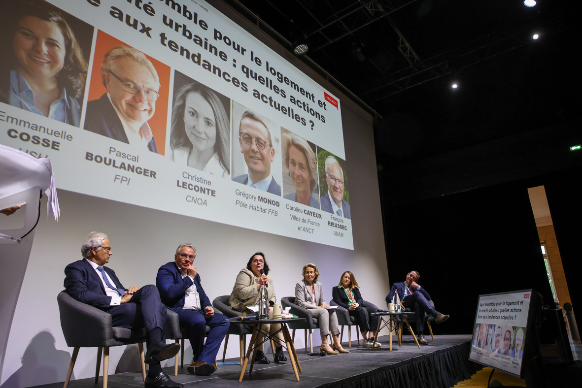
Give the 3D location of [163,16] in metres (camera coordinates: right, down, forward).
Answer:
(-1.21, -1.68, 3.52)

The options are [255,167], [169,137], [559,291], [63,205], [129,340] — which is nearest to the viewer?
[129,340]

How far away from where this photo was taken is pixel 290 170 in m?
4.50

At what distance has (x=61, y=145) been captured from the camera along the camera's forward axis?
2.56 metres

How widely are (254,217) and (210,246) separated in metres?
0.58

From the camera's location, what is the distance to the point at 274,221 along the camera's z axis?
410 cm

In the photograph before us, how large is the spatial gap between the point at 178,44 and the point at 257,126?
118cm

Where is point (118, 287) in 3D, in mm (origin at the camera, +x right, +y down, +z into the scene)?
(-1111, 604, 2393)

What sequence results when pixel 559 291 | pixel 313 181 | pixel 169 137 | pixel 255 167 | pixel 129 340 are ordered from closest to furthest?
pixel 129 340
pixel 169 137
pixel 255 167
pixel 313 181
pixel 559 291

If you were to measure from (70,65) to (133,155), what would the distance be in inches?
30.8

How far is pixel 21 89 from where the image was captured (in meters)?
2.48

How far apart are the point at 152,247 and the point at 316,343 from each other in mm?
2587

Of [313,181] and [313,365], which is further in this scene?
[313,181]

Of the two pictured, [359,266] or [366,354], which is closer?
[366,354]

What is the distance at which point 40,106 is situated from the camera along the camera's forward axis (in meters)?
2.53

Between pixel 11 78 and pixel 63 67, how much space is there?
1.20 feet

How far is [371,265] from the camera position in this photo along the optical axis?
5.97 meters

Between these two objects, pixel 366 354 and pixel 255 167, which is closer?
pixel 366 354

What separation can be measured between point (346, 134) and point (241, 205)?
118 inches

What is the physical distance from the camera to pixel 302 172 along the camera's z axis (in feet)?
15.3

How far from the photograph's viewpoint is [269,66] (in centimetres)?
473

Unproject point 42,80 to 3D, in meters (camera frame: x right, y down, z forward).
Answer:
(-1.74, -0.80, 2.60)

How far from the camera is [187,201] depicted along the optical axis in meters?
3.29
